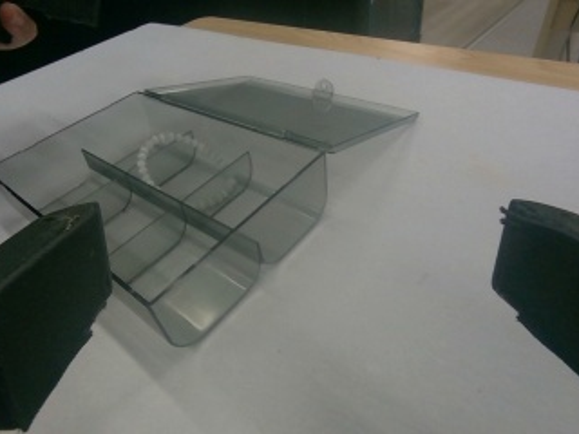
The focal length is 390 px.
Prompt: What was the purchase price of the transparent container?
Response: The purchase price of the transparent container cannot be determined from the photo.

Prompt: From where this photo was taken, how far away is the point at x=203, y=391 in inches?
Response: Around 6.6 inches.

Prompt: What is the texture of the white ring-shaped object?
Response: The white ring-shaped object has a bumpy, beaded texture.

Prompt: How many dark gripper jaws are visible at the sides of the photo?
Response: Two dark gripper jaws are visible.

Prompt: Using depth, how far is the point at x=366, y=290 from the box located at x=288, y=208 in inches?
Response: Around 2.2 inches.

Prompt: depth of the box located at x=288, y=208
Give it in inches.
Response: Around 8.0 inches.

